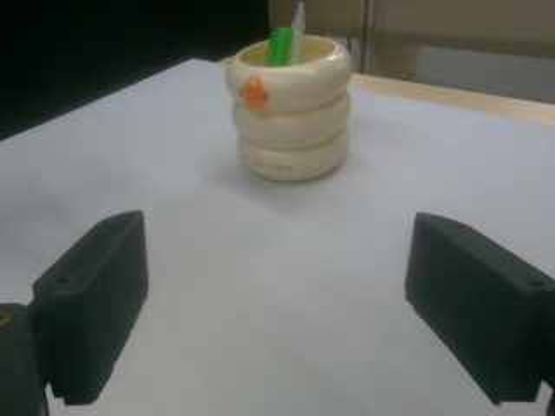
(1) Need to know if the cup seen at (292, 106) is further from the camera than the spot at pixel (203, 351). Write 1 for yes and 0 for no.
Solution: 1
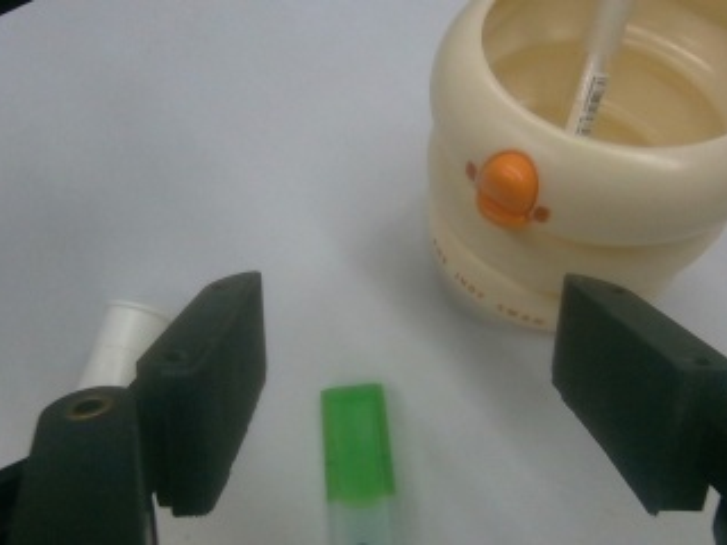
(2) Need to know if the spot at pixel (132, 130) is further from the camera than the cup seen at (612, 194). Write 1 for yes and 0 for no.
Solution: 1
